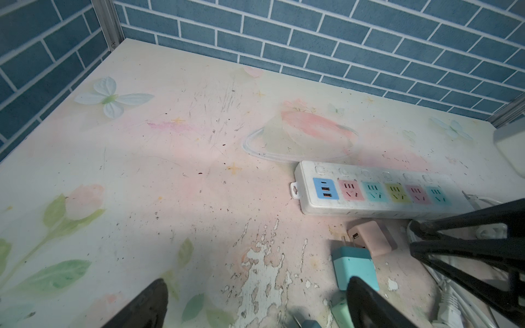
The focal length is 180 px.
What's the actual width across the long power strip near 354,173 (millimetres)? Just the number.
87

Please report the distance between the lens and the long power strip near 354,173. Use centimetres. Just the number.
30.5

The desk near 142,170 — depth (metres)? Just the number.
0.264

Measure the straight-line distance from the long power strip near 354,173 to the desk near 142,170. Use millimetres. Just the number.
329

